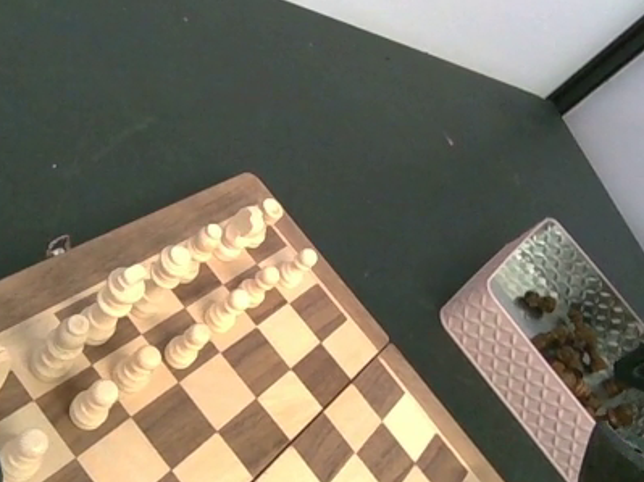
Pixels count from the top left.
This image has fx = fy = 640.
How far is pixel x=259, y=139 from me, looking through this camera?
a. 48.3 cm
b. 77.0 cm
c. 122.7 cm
a

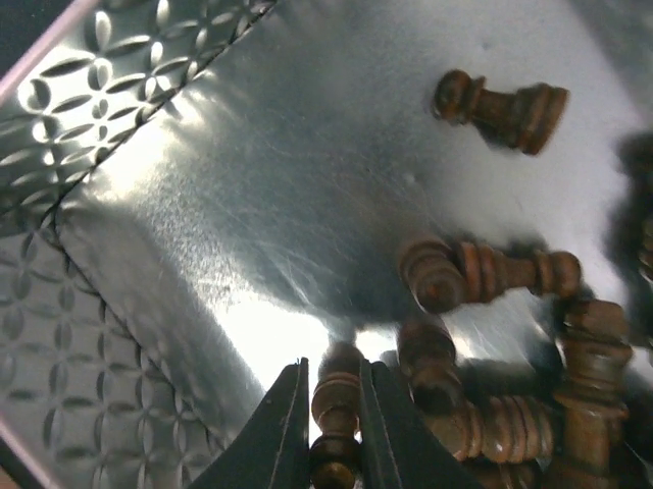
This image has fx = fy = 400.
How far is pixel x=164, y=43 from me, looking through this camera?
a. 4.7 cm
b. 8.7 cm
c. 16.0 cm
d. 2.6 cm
b

